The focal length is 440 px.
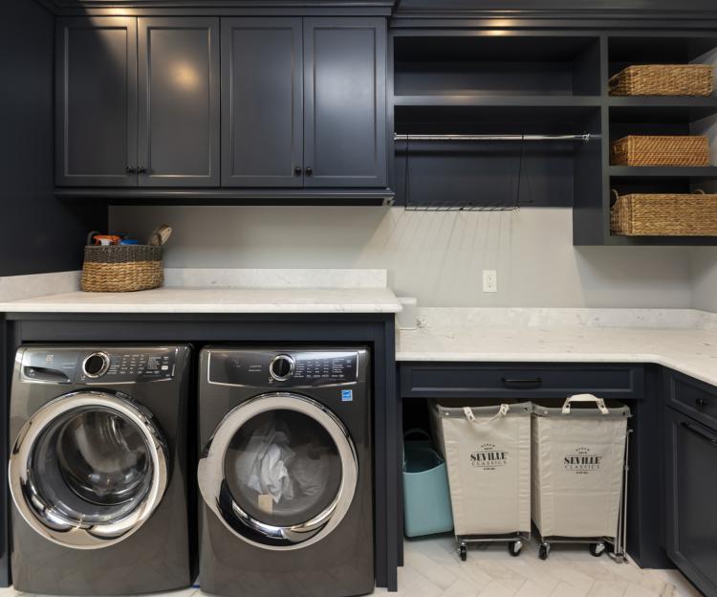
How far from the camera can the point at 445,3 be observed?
195 centimetres

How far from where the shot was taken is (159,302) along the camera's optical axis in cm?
158

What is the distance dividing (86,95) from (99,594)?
199cm

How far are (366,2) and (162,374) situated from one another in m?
1.72

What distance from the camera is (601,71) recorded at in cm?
197

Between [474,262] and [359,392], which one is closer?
[359,392]

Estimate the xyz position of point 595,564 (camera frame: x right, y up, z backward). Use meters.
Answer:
(0.93, -1.04, -1.72)

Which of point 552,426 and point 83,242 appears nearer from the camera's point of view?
point 552,426

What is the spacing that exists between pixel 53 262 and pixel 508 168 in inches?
86.4

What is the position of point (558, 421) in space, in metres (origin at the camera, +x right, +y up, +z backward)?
(0.78, -0.48, -1.70)

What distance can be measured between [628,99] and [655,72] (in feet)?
0.54

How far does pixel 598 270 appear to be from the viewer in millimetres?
2305

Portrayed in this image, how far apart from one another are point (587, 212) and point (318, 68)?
143cm

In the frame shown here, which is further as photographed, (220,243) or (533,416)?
(220,243)

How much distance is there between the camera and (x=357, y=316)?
62.1 inches

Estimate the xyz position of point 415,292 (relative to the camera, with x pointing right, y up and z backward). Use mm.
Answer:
(300, 33, -2314)

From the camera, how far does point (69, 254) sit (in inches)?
80.0

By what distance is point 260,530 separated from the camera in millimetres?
1528

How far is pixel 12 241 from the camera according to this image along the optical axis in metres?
1.72

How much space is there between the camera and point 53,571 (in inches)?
61.5

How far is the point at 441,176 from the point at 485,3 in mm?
762
